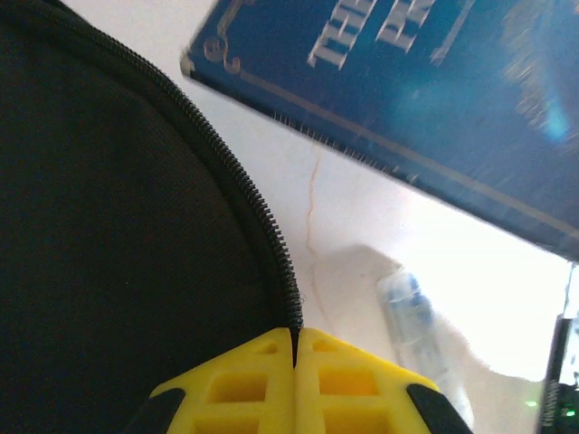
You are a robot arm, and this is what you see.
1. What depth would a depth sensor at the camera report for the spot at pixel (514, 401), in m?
0.315 m
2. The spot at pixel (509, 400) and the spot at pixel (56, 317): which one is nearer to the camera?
the spot at pixel (56, 317)
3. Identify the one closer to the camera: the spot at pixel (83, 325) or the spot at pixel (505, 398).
the spot at pixel (83, 325)
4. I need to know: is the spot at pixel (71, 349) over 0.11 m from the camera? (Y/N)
Y
